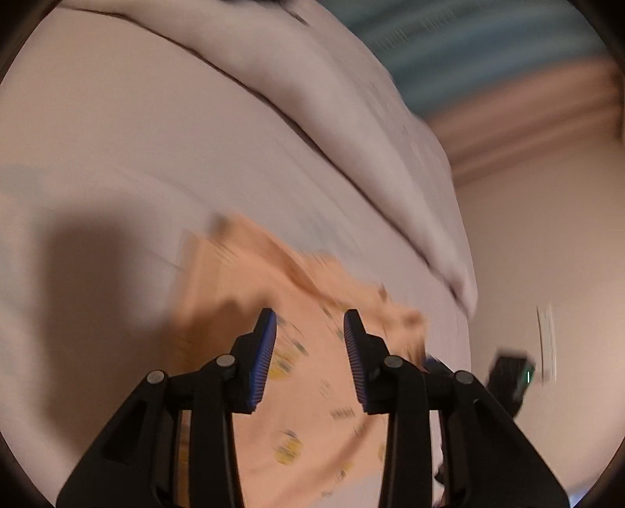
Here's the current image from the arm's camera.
Prompt: How much distance separates the camera from the surface at <395, 99>? Answer in centimetres. Roughly is fine. Tell me briefly.
Response: About 58 cm.

Prompt: Find the distance between the surface at <295, 437> and the camera. Answer in centimetres. Roughly is fine. Tell me briefly.
Response: Roughly 15 cm.

Prompt: What's the camera's distance to the surface at <331, 246>? Answer in centimetres. Roughly is fine. Tell me briefly.
Response: About 26 cm from the camera.

Prompt: Can you tell how much farther the camera is from the surface at <439, 129> than from the surface at <372, 219>? Answer in centimetres. Roughly is fine. Tell me briefly.
Response: 61 cm behind.

Prompt: Seen from the camera, which is farther off, the surface at <193, 127> or the surface at <447, 225>? Tell me briefly.
Response: Probably the surface at <447, 225>.

